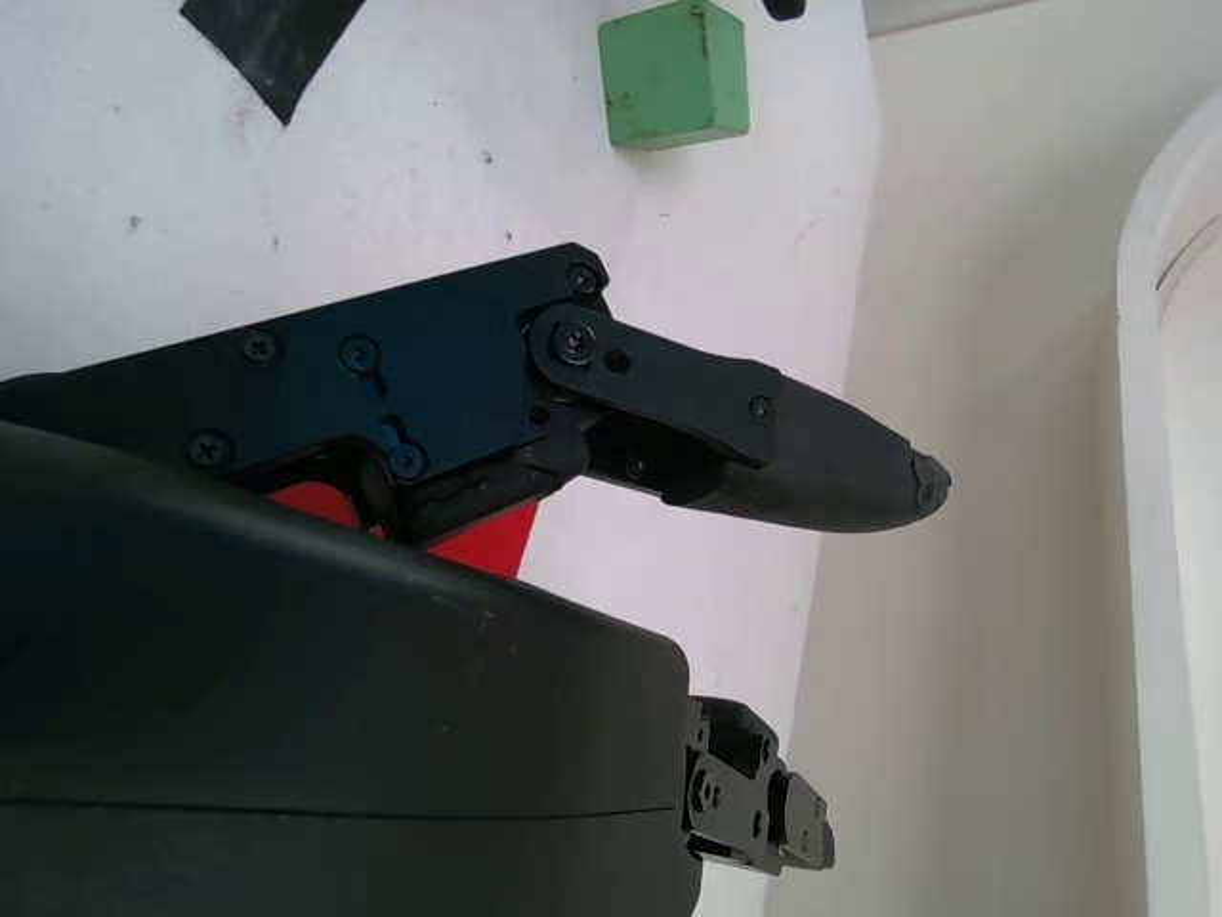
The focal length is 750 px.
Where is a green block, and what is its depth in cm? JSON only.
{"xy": [669, 73], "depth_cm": 30.3}
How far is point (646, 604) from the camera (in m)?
0.374
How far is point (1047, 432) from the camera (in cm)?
91.8
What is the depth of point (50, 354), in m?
0.139
